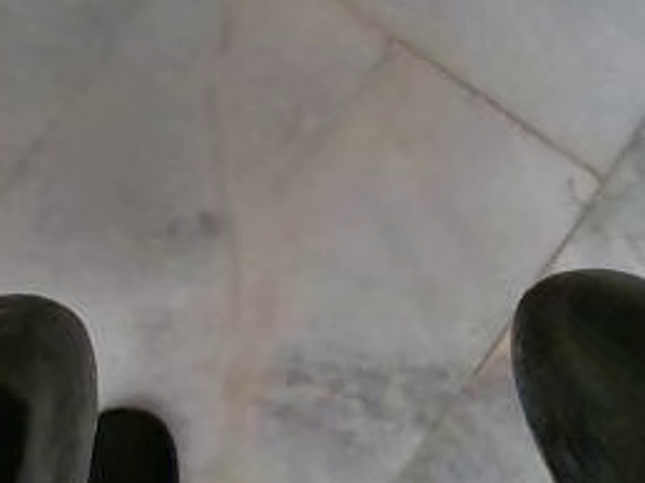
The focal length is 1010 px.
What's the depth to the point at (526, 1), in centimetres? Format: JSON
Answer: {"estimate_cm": 70.3}
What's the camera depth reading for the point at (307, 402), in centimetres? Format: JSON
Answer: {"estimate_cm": 65.6}
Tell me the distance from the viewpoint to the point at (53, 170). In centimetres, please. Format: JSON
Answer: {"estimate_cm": 64.3}
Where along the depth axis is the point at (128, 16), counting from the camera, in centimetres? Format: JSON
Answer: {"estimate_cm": 65.8}
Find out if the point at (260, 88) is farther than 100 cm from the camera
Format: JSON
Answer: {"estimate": false}
